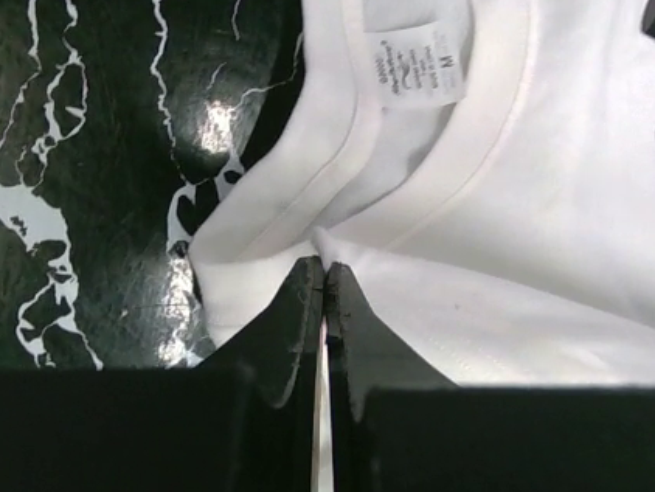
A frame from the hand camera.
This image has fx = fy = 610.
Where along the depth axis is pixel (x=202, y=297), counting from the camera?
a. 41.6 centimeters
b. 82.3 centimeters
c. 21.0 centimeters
c.
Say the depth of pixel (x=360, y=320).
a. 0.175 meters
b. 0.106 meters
b.
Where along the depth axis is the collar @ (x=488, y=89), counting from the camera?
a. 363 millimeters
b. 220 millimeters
b.
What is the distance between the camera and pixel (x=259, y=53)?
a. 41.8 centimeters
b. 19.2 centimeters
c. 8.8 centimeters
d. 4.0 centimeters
b.
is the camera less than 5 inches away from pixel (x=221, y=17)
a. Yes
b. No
b.
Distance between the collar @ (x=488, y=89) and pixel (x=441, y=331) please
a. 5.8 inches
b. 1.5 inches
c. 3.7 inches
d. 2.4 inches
c.
